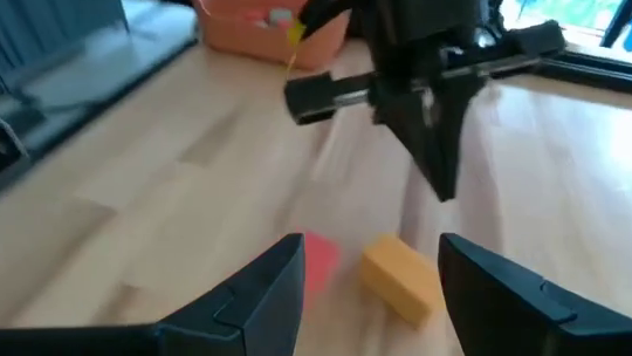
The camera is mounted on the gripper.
Input: If I'm looking through this camera, how far away is point [54, 166]? Report lengths in millimeters. Tell me briefly.
Output: The camera depth at point [54, 166] is 345 millimeters.
Input: If I'm looking through this camera, how far away is point [510, 191]? Report lengths in millimeters. Tell me briefly.
Output: The camera depth at point [510, 191] is 358 millimeters.
Input: If I'm looking through this camera, how far away is point [500, 116]? Report lengths in millimeters. Tell me briefly.
Output: The camera depth at point [500, 116] is 459 millimeters.
